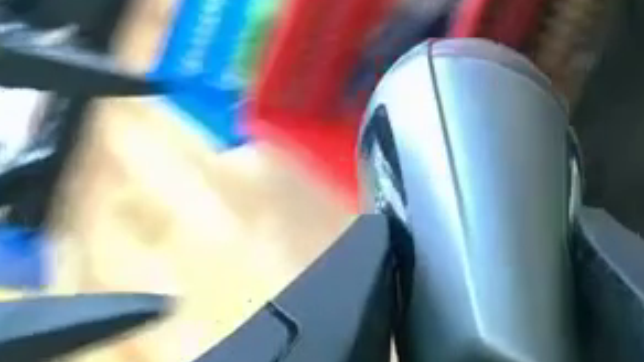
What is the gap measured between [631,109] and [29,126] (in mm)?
560

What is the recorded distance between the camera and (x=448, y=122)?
0.321 ft

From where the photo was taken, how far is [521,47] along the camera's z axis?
262 mm

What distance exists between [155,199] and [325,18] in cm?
23.6

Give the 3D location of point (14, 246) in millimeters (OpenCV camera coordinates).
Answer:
(-228, 48, 582)

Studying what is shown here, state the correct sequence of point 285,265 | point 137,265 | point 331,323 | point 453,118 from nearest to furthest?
point 331,323
point 453,118
point 285,265
point 137,265

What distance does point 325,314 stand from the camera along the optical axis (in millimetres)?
75

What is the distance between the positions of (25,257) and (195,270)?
18.5cm

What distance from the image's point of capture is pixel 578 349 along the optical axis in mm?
92

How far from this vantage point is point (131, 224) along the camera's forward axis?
0.54 metres

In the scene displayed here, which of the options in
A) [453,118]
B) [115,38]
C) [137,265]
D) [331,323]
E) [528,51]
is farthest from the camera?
[115,38]

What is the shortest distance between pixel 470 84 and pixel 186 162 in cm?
41.7

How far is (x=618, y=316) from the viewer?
0.08 m

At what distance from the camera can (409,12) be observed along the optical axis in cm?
32.3

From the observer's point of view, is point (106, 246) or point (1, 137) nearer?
point (106, 246)

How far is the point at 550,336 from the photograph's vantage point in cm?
8.0

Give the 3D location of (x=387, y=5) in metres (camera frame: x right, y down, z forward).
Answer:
(0.032, -0.086, 0.346)

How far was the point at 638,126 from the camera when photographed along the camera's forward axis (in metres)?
0.25

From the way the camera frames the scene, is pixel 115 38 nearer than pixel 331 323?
No

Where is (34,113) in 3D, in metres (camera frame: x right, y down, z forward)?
(-0.253, -0.061, 0.681)

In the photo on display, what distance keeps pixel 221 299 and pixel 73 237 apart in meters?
0.22

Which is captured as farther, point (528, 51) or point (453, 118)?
point (528, 51)

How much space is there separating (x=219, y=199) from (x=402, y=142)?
36.9 cm
